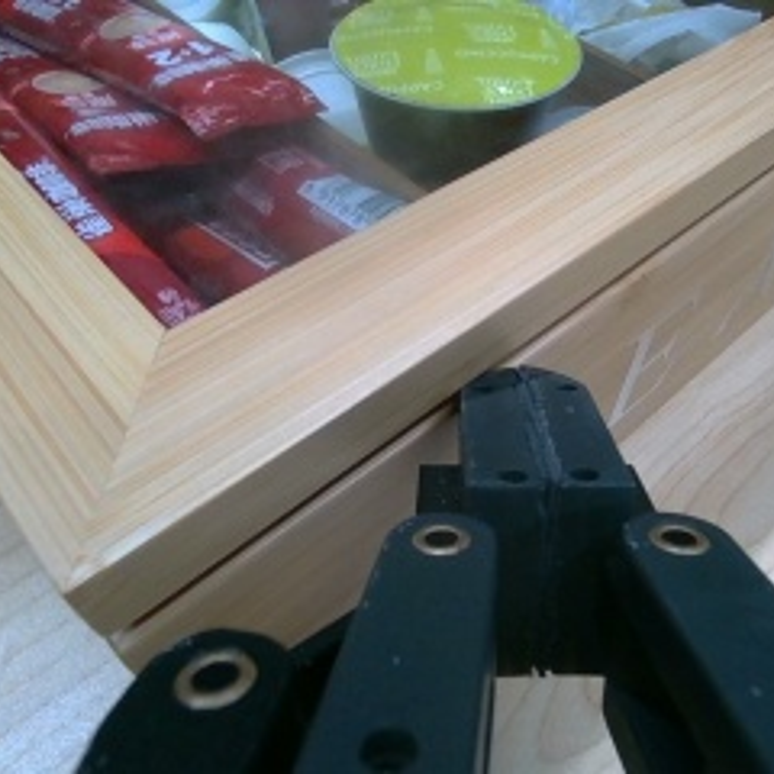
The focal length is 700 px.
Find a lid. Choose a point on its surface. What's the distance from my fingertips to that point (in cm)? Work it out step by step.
Where the fingertips would meet: at (508, 434), depth ≈ 11.4 cm
Lid: at (459, 56), depth ≈ 14.3 cm
Forward = object depth − fingertip depth = 14.3 − 11.4 = 2.9 cm
Right of the fingertips ≈ -0.7 cm
Down from the fingertips ≈ -7.5 cm
Total distance = √(forward² + right² + down²) = √(2.9² + (-0.7)² + (-7.5)²) = 8.1 cm
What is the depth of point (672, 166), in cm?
10.5
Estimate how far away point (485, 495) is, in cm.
7.2
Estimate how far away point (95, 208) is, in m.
0.119
